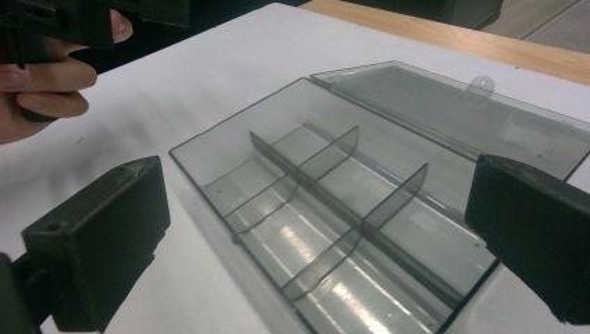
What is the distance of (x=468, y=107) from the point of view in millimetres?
258

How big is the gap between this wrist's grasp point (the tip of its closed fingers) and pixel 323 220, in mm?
95

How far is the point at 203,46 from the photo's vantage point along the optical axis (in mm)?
438

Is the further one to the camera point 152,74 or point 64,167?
point 152,74

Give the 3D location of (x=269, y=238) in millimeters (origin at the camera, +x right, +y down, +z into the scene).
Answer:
(-17, 47, 199)

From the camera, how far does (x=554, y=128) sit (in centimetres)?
22.8

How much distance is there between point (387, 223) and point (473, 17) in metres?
1.76

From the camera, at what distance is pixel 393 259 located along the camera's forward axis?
6.53 inches

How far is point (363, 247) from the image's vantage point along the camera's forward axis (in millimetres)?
180

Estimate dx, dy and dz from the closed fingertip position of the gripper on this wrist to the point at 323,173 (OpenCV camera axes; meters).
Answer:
(0.013, -0.002, 0.115)

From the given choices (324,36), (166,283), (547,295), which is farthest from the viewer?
(324,36)

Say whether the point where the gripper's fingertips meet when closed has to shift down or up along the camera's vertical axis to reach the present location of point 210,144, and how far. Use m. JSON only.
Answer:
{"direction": "up", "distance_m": 0.023}

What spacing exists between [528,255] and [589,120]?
246mm

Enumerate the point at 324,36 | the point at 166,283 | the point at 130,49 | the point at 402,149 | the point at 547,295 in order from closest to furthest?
the point at 547,295
the point at 166,283
the point at 402,149
the point at 324,36
the point at 130,49

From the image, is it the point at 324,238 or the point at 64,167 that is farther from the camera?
the point at 64,167

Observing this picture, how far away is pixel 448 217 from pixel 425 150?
6.1 cm

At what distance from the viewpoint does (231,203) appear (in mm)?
224

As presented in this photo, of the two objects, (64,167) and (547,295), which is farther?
(64,167)

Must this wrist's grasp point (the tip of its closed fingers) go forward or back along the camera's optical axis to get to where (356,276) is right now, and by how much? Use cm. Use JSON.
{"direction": "forward", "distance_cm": 6.0}

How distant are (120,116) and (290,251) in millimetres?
266

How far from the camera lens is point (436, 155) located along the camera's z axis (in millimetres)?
227

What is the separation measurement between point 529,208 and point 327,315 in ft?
0.41

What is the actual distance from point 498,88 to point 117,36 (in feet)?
1.07

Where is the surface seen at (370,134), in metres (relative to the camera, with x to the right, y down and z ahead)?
(0.058, -0.024, 0.229)

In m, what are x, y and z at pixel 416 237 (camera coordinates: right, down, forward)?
(0.074, 0.043, 0.184)

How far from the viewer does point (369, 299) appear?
16.2 cm

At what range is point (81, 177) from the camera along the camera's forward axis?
0.27 m
